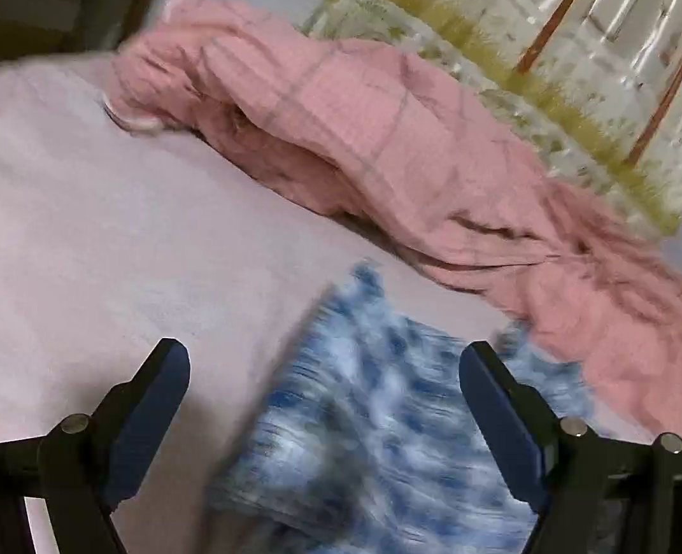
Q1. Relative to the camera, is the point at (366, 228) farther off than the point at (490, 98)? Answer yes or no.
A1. no

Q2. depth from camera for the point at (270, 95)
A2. 385 mm

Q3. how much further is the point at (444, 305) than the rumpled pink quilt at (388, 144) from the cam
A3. 69 mm

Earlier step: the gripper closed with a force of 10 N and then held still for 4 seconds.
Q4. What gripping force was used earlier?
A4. 10 N

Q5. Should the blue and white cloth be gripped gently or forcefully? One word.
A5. Gently

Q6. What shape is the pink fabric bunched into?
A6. It is bunched into a long, rumpled roll.

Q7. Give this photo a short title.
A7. Gripper Over Rumpled Fabrics

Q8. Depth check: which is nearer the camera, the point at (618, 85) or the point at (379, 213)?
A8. the point at (379, 213)

